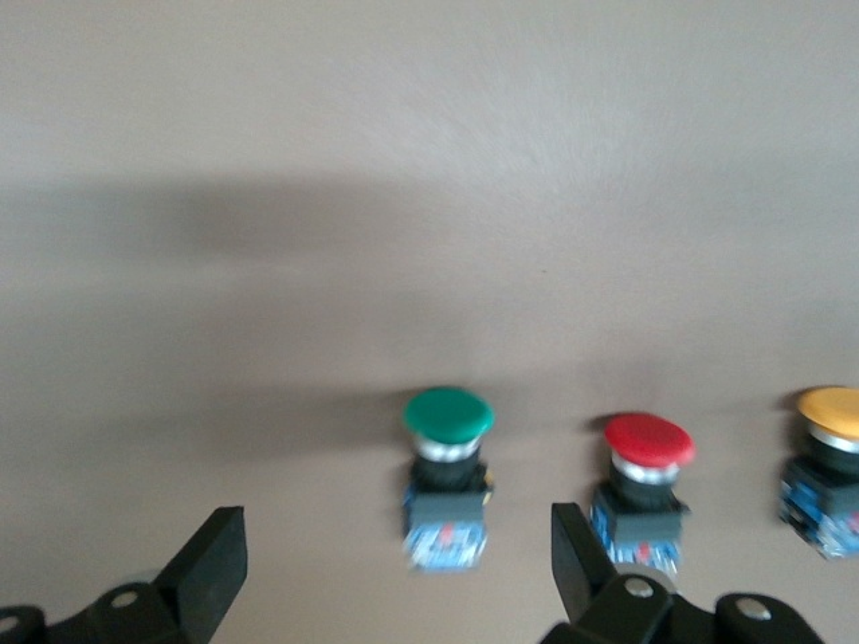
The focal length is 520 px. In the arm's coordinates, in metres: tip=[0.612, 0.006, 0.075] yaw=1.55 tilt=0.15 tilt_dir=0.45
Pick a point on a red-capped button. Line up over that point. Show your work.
Red-capped button: at (647, 463)
Spot straight below the gripper: (395, 411)
Error right in the image: about 0.107 m
Error up in the image: about -0.016 m
Image right, in the arm's axes = (cos(yaw), sin(yaw)) = (cos(1.55), sin(1.55)) = (0.021, 1.000)
Image up, in the arm's axes = (-sin(yaw), cos(yaw)) = (-1.000, 0.021)
Move = error right * image right + error up * image up = 0.107 * (0.021, 1.000) + (-0.016) * (-1.000, 0.021) = (0.018, 0.107) m
Target = tip + move = (0.612, 0.006) + (0.018, 0.107) = (0.630, 0.113) m
Distance to move = sqrt(0.018^2 + 0.107^2) = 0.109 m
Lined up already (within 0.02 m)? 0.109 >= 0.02, so no
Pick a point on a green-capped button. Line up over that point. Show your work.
Green-capped button: at (447, 472)
Spot straight below the gripper: (395, 411)
Error right in the image: about 0.021 m
Error up in the image: about -0.018 m
Image right, in the arm's axes = (cos(yaw), sin(yaw)) = (cos(1.55), sin(1.55)) = (0.021, 1.000)
Image up, in the arm's axes = (-sin(yaw), cos(yaw)) = (-1.000, 0.021)
Move = error right * image right + error up * image up = 0.021 * (0.021, 1.000) + (-0.018) * (-1.000, 0.021) = (0.018, 0.021) m
Target = tip + move = (0.612, 0.006) + (0.018, 0.021) = (0.630, 0.027) m
Distance to move = sqrt(0.018^2 + 0.021^2) = 0.028 m
Lined up already (within 0.02 m)? 0.028 >= 0.02, so no
